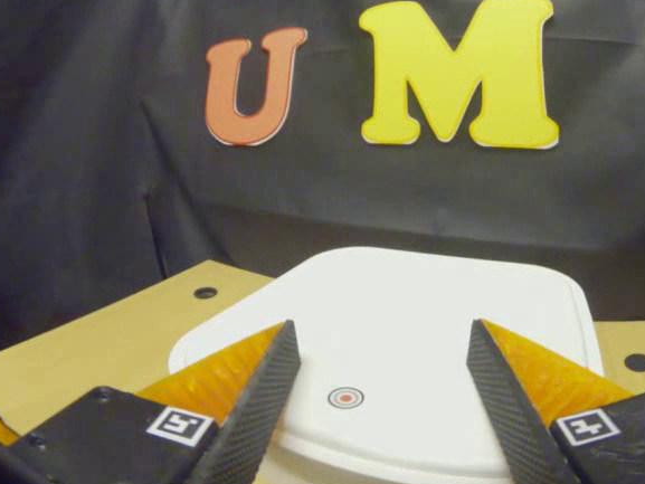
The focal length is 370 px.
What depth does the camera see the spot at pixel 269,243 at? 0.848 m.
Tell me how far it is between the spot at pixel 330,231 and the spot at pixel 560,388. Around 0.661 m, point to point.
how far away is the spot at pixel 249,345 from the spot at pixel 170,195 About 0.996 m apart.
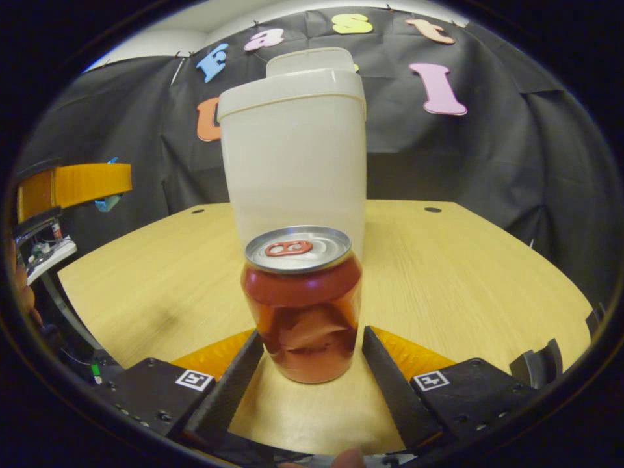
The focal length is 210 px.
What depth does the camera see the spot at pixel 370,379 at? 0.111 m.
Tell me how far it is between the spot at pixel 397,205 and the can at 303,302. Around 0.638 m, point to point.
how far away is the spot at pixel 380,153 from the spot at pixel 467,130 About 0.363 m apart.
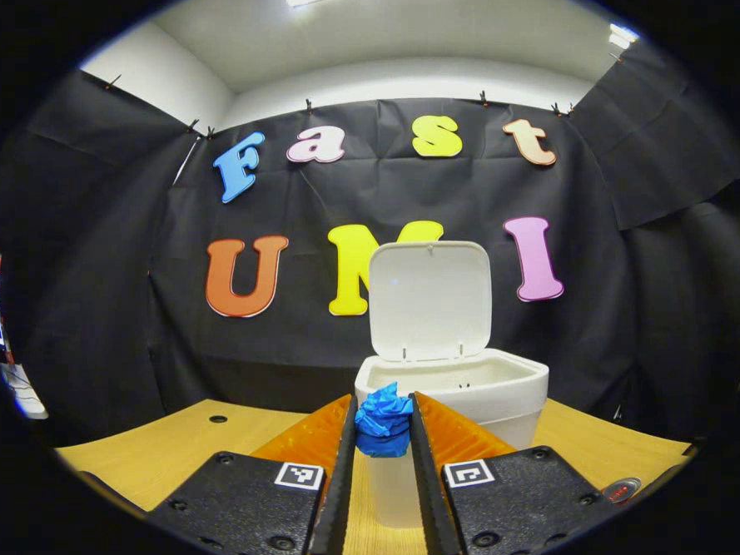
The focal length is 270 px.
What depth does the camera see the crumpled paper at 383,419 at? 0.119 m.
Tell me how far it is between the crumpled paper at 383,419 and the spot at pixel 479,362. Around 0.271 m, point to point.
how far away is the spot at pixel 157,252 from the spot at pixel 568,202 About 1.443 m apart.
